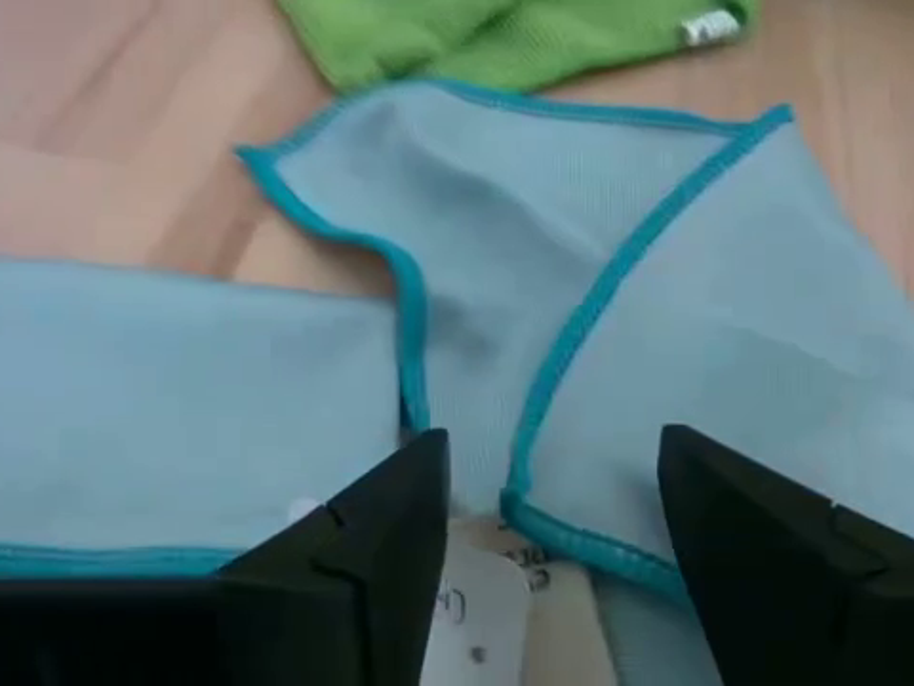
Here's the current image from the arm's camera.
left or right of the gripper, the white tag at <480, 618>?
Left.
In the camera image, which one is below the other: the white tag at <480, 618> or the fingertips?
The white tag at <480, 618>.
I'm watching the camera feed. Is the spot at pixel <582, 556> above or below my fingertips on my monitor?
Below.
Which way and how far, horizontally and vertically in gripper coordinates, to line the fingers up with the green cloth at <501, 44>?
Left 0.3 inches / up 3.1 inches.
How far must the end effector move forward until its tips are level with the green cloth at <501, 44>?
About 5.1 inches.
